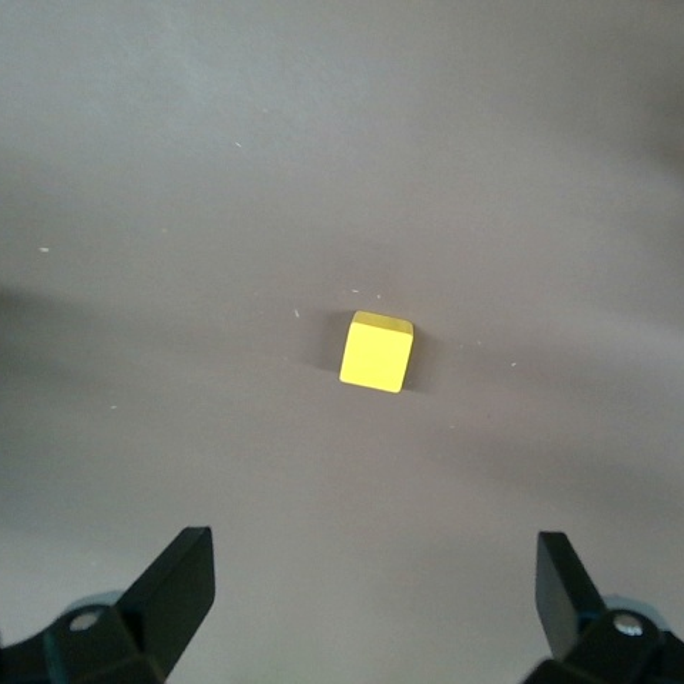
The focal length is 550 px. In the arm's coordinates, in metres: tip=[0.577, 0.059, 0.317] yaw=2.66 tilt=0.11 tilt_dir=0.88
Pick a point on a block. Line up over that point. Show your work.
Block: pixel (378, 352)
Spot straight below the gripper: (406, 344)
Error right in the picture ≈ -0.023 m
Error up in the picture ≈ -0.006 m
Picture right, in the arm's axes = (cos(yaw), sin(yaw)) = (cos(2.66), sin(2.66)) = (-0.886, 0.463)
Picture up, in the arm's axes = (-sin(yaw), cos(yaw)) = (-0.463, -0.886)
Move = error right × picture right + error up × picture up = -0.023 × (-0.886, 0.463) + (-0.006) × (-0.463, -0.886) = (0.023, -0.005) m
New position = tip + move = (0.577, 0.059) + (0.023, -0.005) = (0.600, 0.054) m
Length of the move = √(0.023² + (-0.005)²) = 0.024 m
Lined up before the move (within 0.02 m)? 0.024 ≥ 0.02, so no
